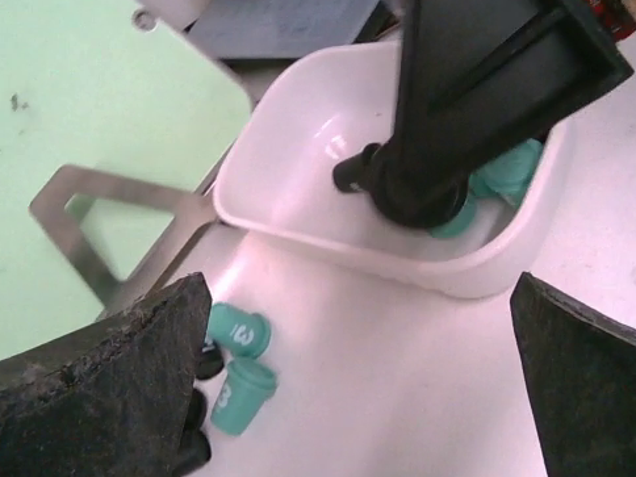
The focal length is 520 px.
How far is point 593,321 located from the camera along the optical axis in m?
0.10

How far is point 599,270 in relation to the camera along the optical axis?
0.27 meters

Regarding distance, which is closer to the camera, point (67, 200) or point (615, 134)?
point (615, 134)

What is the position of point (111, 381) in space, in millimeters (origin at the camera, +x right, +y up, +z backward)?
(-36, -25, -90)

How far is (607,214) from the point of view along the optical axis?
0.931 ft

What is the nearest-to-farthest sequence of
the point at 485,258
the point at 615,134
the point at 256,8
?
the point at 485,258
the point at 615,134
the point at 256,8

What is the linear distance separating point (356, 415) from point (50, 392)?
0.856 feet

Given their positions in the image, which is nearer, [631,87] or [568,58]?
[568,58]

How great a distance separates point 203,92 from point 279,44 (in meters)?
0.10

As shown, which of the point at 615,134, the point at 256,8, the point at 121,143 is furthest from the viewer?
the point at 256,8

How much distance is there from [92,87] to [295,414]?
292 millimetres

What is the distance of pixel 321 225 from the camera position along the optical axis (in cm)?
39.9

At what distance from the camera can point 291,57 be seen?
18.03 inches

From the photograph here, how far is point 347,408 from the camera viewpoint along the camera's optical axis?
31.6 centimetres

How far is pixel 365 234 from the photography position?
1.217 feet

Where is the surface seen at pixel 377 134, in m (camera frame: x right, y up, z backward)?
(0.049, 0.084, -0.416)

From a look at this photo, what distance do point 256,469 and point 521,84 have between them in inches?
11.14

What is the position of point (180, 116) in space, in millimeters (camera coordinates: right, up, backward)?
(-112, 100, -423)

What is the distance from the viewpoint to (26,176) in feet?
1.31

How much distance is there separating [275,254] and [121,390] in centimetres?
32.3

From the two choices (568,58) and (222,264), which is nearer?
(568,58)

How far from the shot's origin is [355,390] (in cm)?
31.9

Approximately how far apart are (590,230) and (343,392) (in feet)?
0.57
